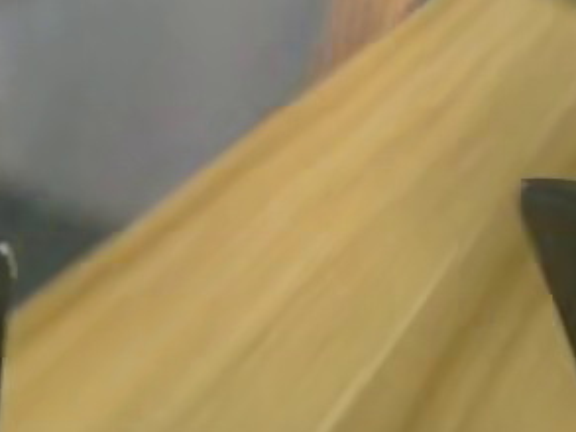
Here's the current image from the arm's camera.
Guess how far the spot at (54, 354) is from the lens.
Roughly 21.0 cm

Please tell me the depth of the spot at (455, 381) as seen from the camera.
Roughly 23.3 cm

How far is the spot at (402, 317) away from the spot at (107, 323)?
Roughly 9.1 cm

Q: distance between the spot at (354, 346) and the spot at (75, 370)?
Roughly 8.2 cm

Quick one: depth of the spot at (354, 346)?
Roughly 23.5 cm

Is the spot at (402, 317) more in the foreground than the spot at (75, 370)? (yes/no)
No

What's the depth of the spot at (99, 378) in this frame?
Roughly 20.8 cm

